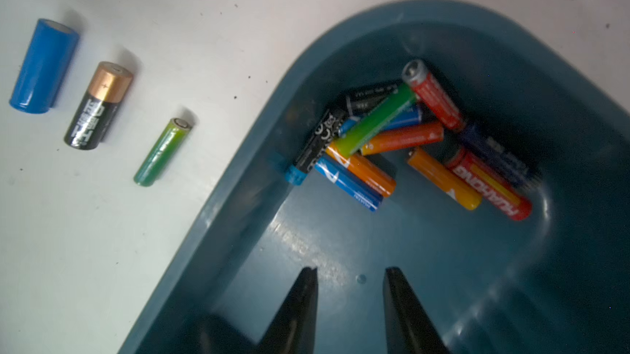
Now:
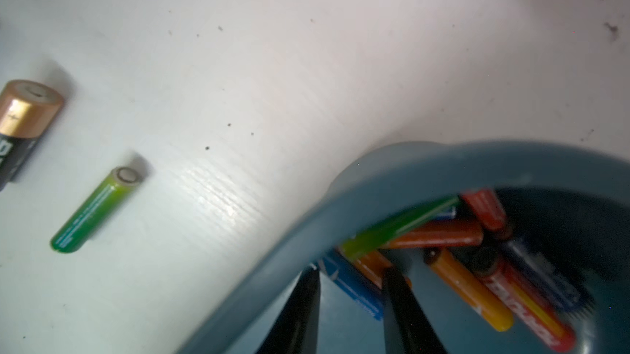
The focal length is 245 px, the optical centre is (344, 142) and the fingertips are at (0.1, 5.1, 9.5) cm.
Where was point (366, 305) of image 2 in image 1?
[363, 199]
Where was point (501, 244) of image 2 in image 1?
[460, 135]
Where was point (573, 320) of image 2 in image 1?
[528, 192]
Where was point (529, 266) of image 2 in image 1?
[484, 151]
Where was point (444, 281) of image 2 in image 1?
[421, 173]
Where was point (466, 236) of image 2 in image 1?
[430, 132]
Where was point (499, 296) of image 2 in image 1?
[464, 178]
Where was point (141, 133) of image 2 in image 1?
[187, 91]
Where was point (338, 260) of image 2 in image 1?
[335, 165]
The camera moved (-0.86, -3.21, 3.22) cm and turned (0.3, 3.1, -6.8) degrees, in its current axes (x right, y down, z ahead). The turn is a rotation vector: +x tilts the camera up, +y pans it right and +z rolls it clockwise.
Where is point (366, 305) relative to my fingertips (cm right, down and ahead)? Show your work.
Same point in image 1: (363, 199)
Lens distortion: small
With the camera's turn undone = (363, 199) rotated by (-0.3, -3.1, 6.8) degrees = (343, 201)
Parallax in y = 201 − 305 = -104 px
Pixels from centre = 201 − 142 = 59 px
Depth = (focal length × move down − pixels from centre × move ahead) ÷ parallax = (245 × (-3.21) − 59 × 3.22) ÷ (-104) = (-786.45 − 189.98) ÷ (-104) = -976.43 ÷ (-104) = 9.4 cm
Right of the camera ≈ 0.8 cm
Down from the camera ≈ 5.8 cm
Offset = (right, down, depth) − fingertips = (0.8, 5.8, 9.4) − (0.1, 5.1, 9.5) = (0.7, 0.7, -0.1) cm
Between the fingers? yes
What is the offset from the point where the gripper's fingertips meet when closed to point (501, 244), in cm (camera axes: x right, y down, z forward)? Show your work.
Same point in image 1: (460, 135)
Lens distortion: small, but non-square pixels can throw off triangulation
Depth ≈ 9.4 cm
Right of the camera ≈ 6.0 cm
Down from the camera ≈ 3.7 cm
Offset = (right, down, depth) − fingertips = (6.0, 3.7, 9.4) − (0.1, 5.1, 9.5) = (5.9, -1.4, -0.1) cm
Between the fingers? no
